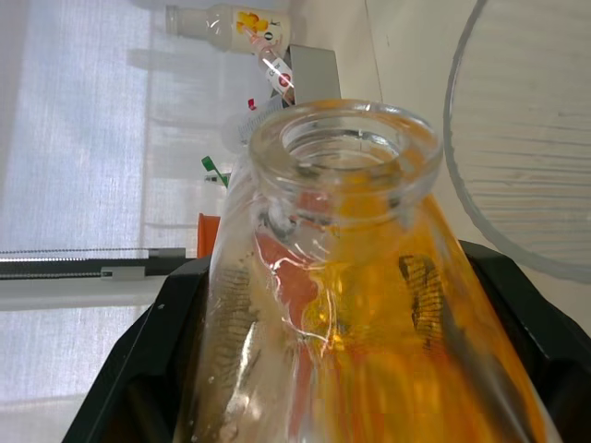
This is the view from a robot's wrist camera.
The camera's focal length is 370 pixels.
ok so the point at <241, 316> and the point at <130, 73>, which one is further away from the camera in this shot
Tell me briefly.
That's the point at <130, 73>.

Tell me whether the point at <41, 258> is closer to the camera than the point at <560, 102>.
No

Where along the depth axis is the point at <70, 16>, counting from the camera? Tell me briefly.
I'd estimate 66.0 centimeters.

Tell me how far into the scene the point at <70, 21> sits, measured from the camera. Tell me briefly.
65.9 centimeters.

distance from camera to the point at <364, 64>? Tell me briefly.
35.2 centimeters from the camera.

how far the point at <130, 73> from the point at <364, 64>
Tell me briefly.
Around 52.7 centimeters, point to point.

